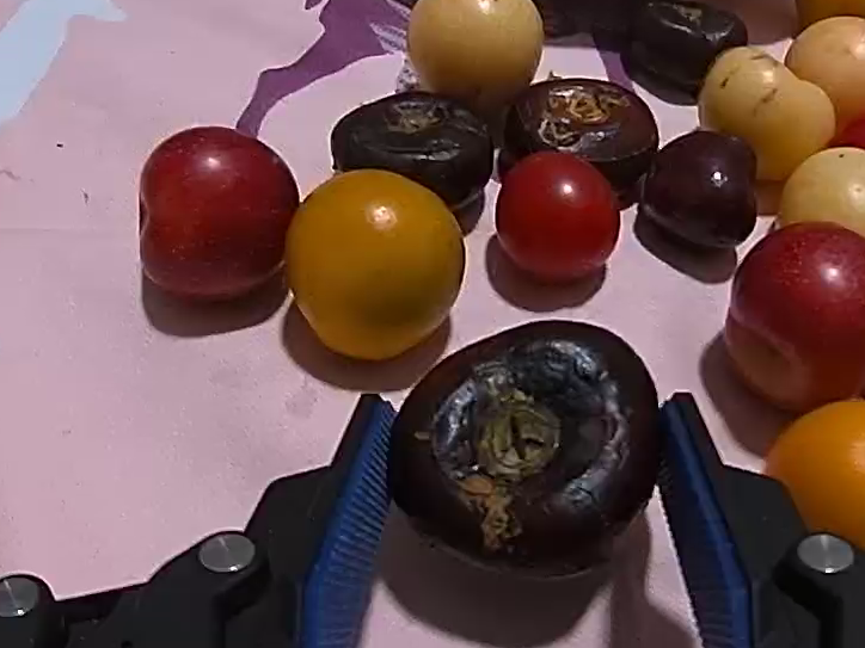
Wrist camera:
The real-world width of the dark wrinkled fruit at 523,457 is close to 1.6 in.
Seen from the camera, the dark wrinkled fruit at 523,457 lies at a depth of 4.3 in.
